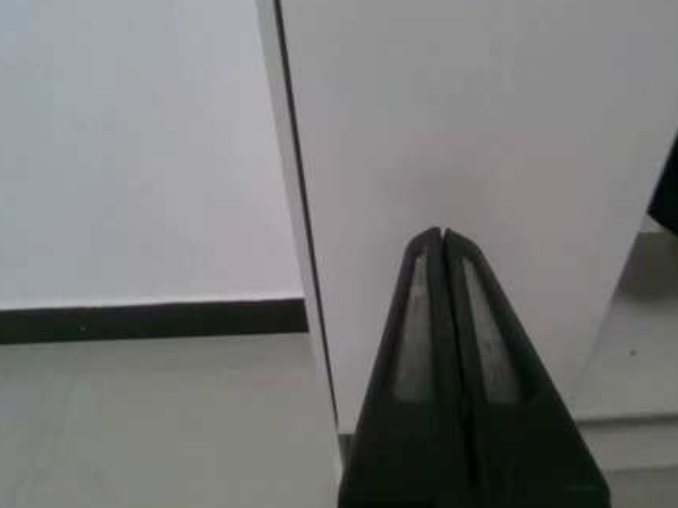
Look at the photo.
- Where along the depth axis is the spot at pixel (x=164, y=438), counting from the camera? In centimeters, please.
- 75.7 cm from the camera.
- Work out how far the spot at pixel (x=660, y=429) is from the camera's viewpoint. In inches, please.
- Its depth is about 25.7 in.
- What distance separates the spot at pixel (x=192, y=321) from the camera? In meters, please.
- About 0.862 m.
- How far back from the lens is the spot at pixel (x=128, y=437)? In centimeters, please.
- Close to 76.4 cm.
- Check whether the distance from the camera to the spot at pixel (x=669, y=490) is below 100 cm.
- yes
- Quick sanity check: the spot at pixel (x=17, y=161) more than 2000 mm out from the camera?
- no
